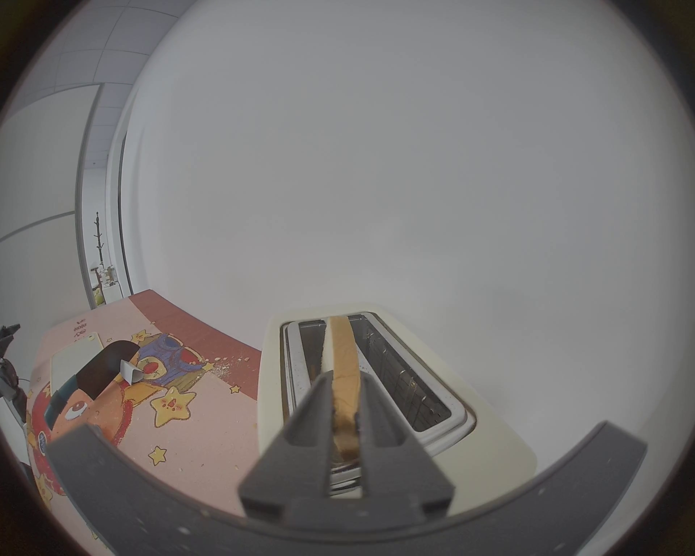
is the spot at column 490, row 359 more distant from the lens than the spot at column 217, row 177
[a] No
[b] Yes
a

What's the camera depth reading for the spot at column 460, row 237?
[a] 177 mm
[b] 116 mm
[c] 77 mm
a

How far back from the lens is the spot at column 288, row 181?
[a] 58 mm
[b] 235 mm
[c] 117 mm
b

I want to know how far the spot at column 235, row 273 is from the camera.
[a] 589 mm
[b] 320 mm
b

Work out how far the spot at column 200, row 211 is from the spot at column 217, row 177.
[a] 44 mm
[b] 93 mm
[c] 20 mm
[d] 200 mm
b

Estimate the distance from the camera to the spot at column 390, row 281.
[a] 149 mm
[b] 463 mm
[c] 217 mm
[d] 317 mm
c

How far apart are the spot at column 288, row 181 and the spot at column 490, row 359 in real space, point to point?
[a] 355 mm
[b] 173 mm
a

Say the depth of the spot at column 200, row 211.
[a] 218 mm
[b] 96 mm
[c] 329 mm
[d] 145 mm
c

